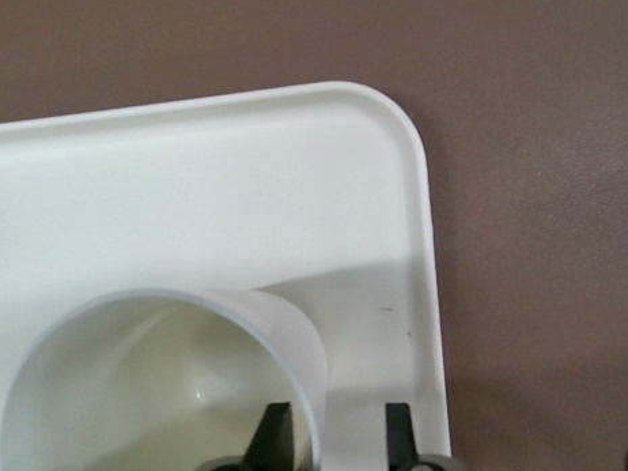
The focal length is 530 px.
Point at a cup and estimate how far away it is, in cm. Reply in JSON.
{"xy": [152, 383], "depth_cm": 18.5}
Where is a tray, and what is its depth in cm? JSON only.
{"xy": [288, 192], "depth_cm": 20.0}
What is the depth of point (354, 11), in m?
0.20
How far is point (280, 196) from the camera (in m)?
0.20
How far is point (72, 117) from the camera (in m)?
0.21
